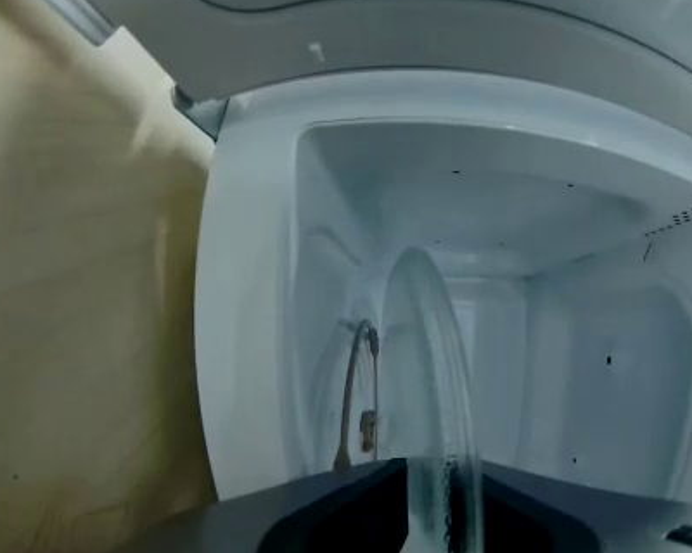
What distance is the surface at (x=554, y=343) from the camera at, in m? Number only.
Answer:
0.227
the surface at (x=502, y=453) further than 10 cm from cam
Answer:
yes
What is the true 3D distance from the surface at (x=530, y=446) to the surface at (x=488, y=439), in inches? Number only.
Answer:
2.3
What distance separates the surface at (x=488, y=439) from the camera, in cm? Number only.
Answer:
26.8
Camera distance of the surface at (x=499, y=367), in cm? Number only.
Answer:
28.3
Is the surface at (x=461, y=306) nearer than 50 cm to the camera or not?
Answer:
yes
